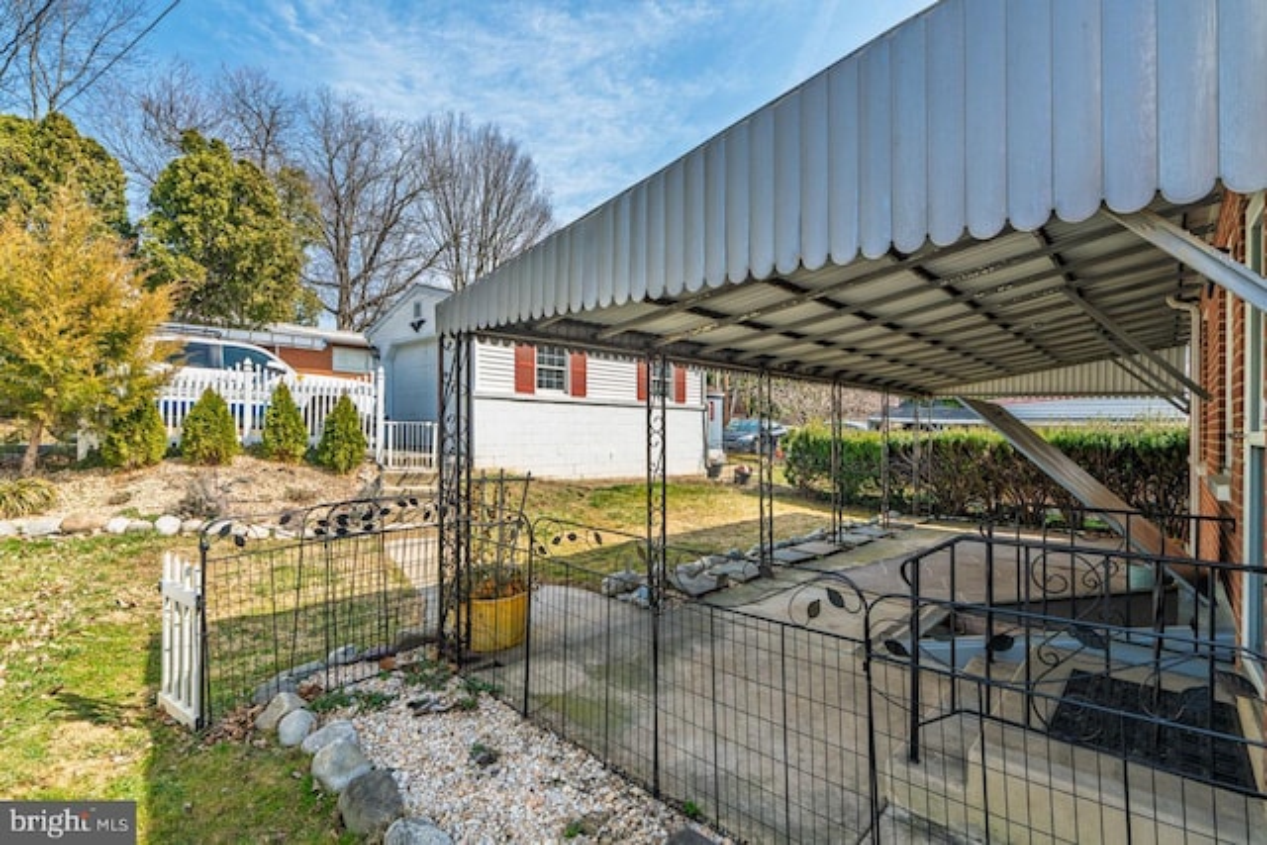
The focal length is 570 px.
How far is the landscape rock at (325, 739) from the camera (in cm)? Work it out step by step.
Edge pixels: (300, 746), (357, 731)
Actual span: about 30.8 cm
Span in the image = sqrt((357 - 300)^2 + (746 - 731)^2) = 59 px
Depth = focal length * actual span / span in the image = 570 * 30.8 / 59 = 297.6 cm
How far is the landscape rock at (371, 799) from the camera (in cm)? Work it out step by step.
Edge pixels: (371, 770), (371, 838)
Actual span: about 29.4 cm
Span in the image = 838 - 770 = 68 px
Depth = focal length * actual span / span in the image = 570 * 29.4 / 68 = 246.4 cm
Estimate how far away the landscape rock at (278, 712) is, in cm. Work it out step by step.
Edge pixels: (255, 727), (298, 694)
Actual span: about 31.0 cm
Span in the image = sqrt((298 - 255)^2 + (727 - 694)^2) = 54 px
Depth = focal length * actual span / span in the image = 570 * 31.0 / 54 = 327.2 cm
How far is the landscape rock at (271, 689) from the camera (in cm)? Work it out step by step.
Edge pixels: (251, 699), (297, 680)
Actual span: about 31.1 cm
Span in the image = sqrt((297 - 251)^2 + (699 - 680)^2) = 50 px
Depth = focal length * actual span / span in the image = 570 * 31.1 / 50 = 354.5 cm
